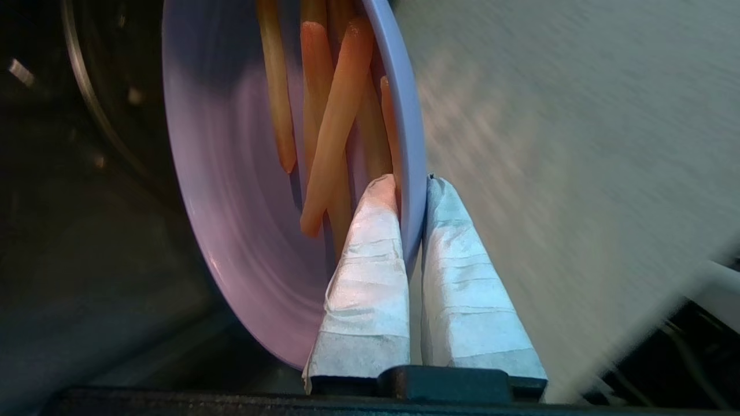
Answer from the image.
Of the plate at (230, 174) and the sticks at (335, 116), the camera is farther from the plate.
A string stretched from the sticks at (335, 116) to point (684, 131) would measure 20.7 cm.
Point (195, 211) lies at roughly 21.6 cm from the camera.
